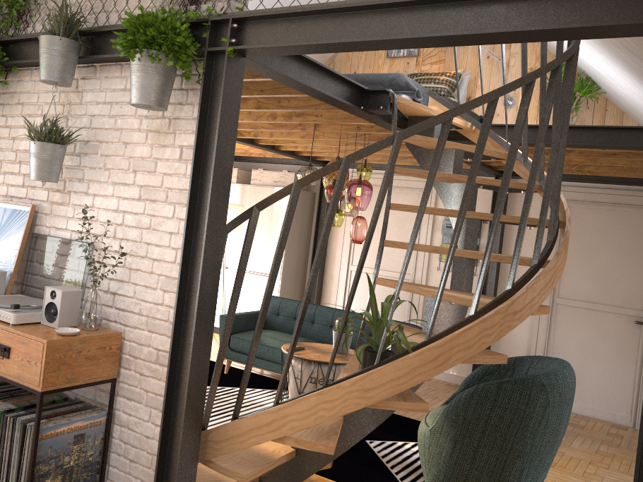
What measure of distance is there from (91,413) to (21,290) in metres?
0.92

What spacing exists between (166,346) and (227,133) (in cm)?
107

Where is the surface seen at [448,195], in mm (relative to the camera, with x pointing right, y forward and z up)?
(830, 4109, 302)

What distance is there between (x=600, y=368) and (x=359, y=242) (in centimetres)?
302

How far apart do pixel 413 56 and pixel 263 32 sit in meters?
5.09

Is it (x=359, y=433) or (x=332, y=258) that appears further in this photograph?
(x=332, y=258)

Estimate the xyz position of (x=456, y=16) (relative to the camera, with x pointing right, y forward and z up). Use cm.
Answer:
(49, 228, 83)

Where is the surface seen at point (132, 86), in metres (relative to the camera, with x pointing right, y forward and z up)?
(-0.87, 2.84, 0.71)

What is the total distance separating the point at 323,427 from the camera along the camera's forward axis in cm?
303

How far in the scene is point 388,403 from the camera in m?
2.78

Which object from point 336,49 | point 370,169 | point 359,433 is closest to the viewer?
point 336,49

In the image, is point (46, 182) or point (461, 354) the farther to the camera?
point (46, 182)

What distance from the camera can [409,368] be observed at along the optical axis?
276 centimetres

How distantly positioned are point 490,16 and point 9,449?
2.79 metres

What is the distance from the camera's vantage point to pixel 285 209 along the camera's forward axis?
25.4 ft

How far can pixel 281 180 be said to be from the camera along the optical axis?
25.8ft

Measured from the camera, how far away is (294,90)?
3778 millimetres

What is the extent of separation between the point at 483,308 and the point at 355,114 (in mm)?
1688

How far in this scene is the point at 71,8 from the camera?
3222 mm

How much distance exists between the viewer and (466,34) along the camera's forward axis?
2200 millimetres

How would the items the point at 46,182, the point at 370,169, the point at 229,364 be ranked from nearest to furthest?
the point at 46,182 < the point at 370,169 < the point at 229,364

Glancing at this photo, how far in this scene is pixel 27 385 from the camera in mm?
2835

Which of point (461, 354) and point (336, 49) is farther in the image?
point (461, 354)
